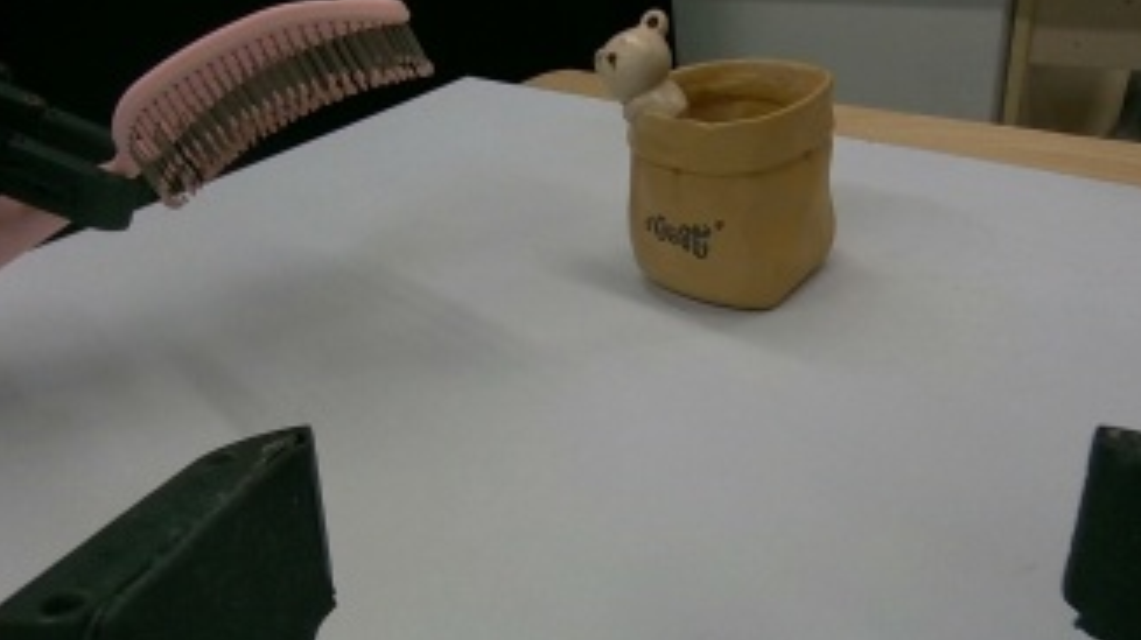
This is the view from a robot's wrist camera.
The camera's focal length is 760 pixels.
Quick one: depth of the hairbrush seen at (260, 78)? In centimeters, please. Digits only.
26.9
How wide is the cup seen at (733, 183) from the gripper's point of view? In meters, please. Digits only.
0.075
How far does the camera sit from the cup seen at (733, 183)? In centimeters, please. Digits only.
27.0
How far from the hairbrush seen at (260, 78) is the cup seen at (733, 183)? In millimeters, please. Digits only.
172
